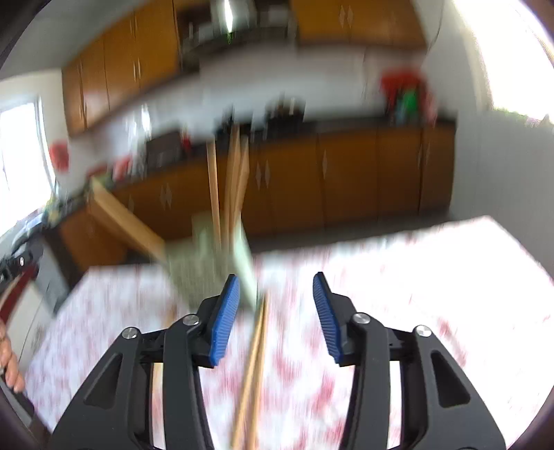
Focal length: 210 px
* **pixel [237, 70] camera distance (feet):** 4.9
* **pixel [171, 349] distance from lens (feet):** 0.2
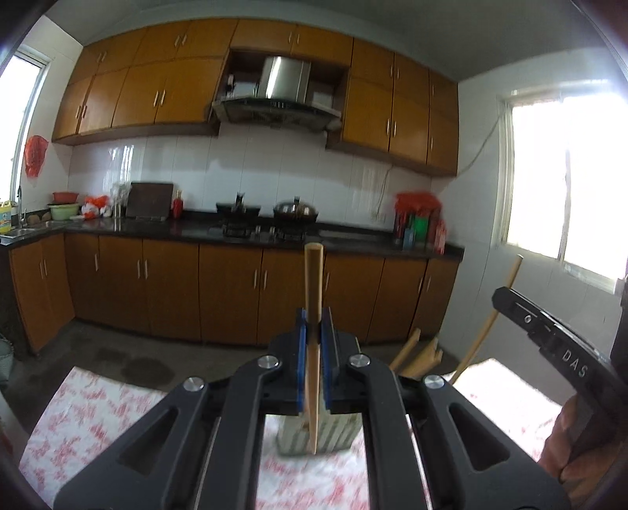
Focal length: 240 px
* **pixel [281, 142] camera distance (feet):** 5.9
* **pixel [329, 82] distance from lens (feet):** 5.6
